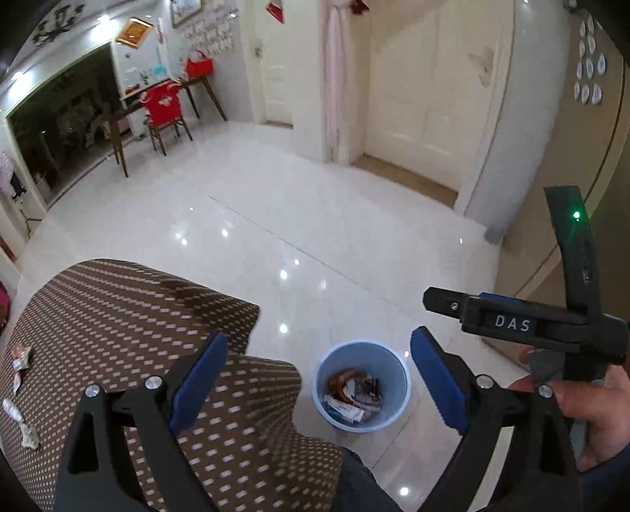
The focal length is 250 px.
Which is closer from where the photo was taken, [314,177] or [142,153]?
[314,177]

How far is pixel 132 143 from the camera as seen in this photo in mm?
2897

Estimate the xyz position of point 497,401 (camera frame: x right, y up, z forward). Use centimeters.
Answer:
(6.1, -4.8, 5.3)

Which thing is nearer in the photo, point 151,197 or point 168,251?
point 168,251

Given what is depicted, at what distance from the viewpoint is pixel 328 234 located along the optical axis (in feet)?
4.079

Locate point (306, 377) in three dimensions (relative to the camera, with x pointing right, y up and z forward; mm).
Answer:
(-33, -428, 787)

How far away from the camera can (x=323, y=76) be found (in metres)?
1.225

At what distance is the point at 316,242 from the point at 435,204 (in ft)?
2.709

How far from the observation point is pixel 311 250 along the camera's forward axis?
117.4 centimetres

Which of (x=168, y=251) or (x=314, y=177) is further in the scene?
(x=314, y=177)

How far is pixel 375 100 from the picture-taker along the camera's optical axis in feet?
4.711

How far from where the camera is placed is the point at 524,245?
2.615 ft

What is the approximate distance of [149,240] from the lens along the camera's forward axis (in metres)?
1.299

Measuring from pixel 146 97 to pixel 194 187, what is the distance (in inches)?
52.79

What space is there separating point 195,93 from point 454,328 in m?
3.923

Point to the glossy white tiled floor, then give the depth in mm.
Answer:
[276,221], 1319 mm

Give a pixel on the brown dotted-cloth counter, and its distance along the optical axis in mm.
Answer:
[117, 317], 174 mm

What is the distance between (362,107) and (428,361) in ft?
5.838

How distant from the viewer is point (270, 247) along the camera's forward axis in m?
1.197

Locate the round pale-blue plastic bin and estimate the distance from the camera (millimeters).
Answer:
[360,390], 694 millimeters
